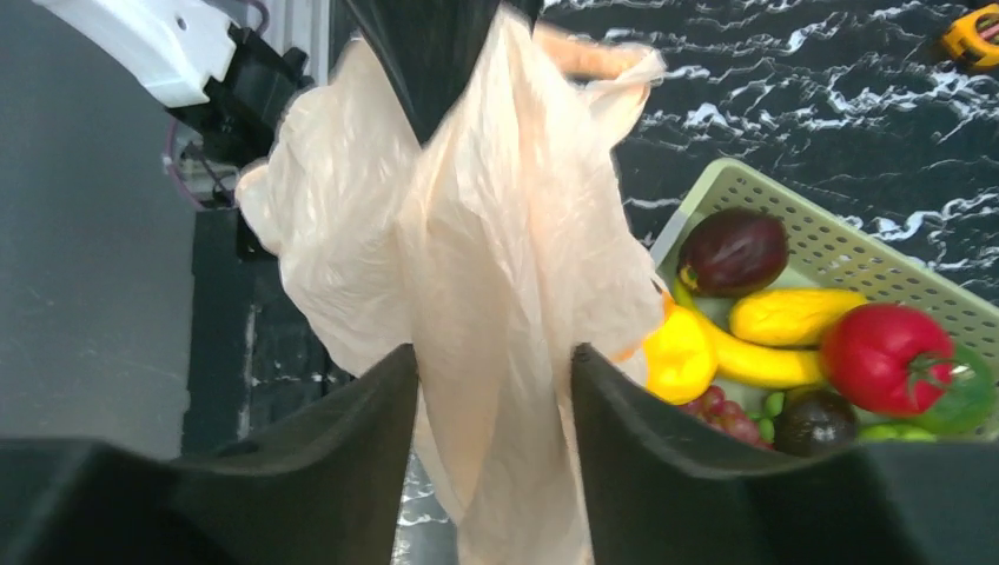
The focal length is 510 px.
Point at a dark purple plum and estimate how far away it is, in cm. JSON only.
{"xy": [733, 250], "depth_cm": 39.9}
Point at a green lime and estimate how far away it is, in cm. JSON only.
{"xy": [959, 401], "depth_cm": 37.5}
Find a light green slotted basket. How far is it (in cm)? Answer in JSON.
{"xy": [754, 190], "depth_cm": 41.3}
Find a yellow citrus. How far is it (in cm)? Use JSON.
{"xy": [676, 354], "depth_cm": 34.9}
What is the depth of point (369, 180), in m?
0.140
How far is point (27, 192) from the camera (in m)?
0.496
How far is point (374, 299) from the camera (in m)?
0.145
